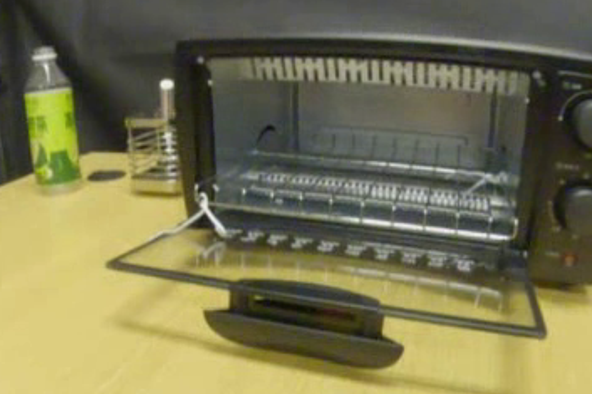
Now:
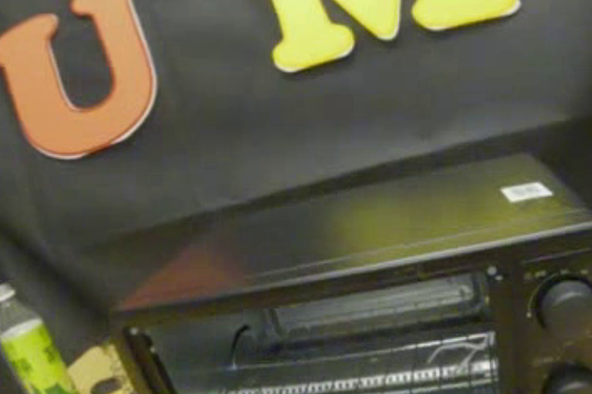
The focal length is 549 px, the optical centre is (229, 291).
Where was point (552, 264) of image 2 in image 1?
[587, 82]
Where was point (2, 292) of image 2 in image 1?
[42, 55]
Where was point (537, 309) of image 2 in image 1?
[568, 114]
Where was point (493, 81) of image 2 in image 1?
[545, 17]
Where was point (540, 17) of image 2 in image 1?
out of view
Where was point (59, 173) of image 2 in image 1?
out of view
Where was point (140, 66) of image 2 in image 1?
out of view
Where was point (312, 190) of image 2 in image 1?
hidden
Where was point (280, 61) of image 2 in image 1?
out of view
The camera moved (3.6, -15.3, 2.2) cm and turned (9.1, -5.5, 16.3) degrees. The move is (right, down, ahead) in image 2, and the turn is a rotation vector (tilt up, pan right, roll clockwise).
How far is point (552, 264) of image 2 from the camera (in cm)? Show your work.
Same point in image 1: (587, 82)
Lens distortion: too large to triangulate
Depth by eye ~ 25.5 cm
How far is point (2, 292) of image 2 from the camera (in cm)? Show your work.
Same point in image 1: (42, 55)
Lens distortion: too large to triangulate
Depth by eye ~ 61.3 cm
